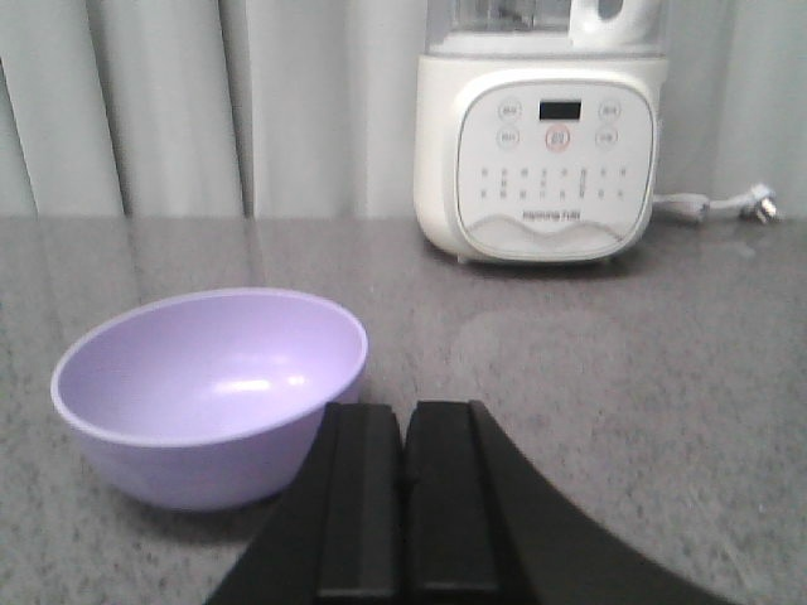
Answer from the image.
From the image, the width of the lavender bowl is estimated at 0.11 m.
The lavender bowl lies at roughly 0.32 m from the camera.
